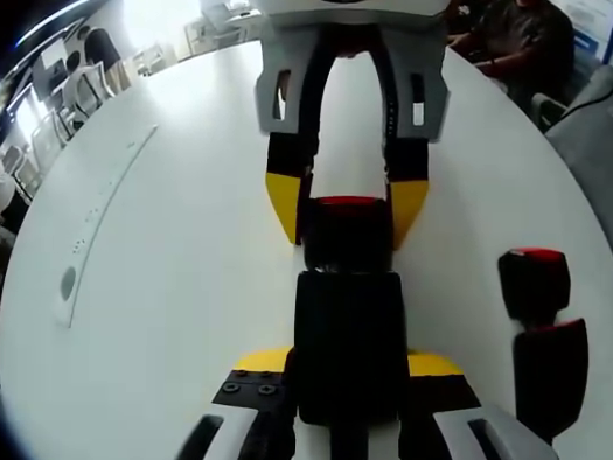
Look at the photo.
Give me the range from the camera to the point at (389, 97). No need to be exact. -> The depth is 11 cm.
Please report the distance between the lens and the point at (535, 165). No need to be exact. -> Close to 19 cm.
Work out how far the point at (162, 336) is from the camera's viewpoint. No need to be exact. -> Its depth is about 15 cm.
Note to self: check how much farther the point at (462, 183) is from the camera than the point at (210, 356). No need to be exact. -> By about 5 cm.
